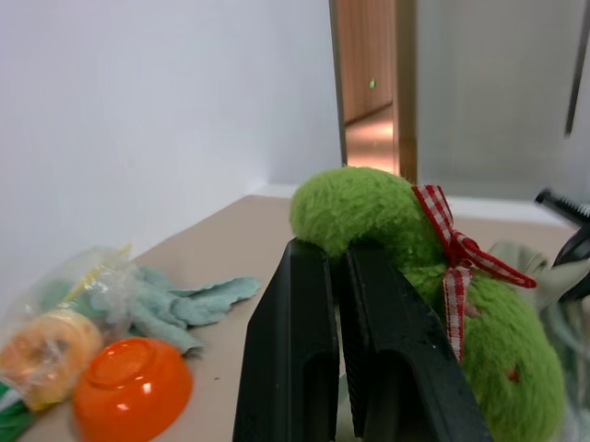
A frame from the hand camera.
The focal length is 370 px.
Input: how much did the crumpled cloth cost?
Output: can't tell from the photo
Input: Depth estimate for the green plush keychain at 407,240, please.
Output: Looking through the camera, the green plush keychain at 407,240 is about 0.088 meters away.
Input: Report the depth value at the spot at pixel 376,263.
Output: The z-distance from the camera to the spot at pixel 376,263 is 0.078 meters.
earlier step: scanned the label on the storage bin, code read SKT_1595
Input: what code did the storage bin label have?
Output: the bin label's code was SKT_1595.
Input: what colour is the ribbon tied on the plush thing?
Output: red and white
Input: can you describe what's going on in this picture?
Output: a dark two-fingered gripper is right up by a fuzzy green plush thing with a ribbon tied around it. on the left of the tan surface there's a rounded bowl-like object, a crumpled teal cloth and a clear plastic bag with something ring-shaped in it. pale walls and a bit of wood are in the background.
